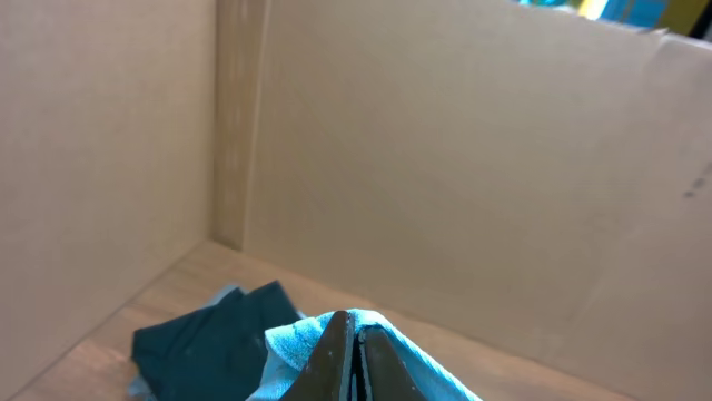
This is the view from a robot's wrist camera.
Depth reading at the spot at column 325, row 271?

It's 944 millimeters away.

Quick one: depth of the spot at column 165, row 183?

It's roughly 758 millimeters from the lens.

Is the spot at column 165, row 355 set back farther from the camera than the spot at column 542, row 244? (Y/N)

N

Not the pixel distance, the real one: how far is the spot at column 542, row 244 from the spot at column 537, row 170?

My estimate is 168 millimeters.

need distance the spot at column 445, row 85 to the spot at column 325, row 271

Straight line: 541 millimeters.

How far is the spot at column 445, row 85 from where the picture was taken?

The camera is 677 millimeters from the spot at column 445, row 85.

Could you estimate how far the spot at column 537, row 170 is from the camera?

The depth is 702 millimeters.

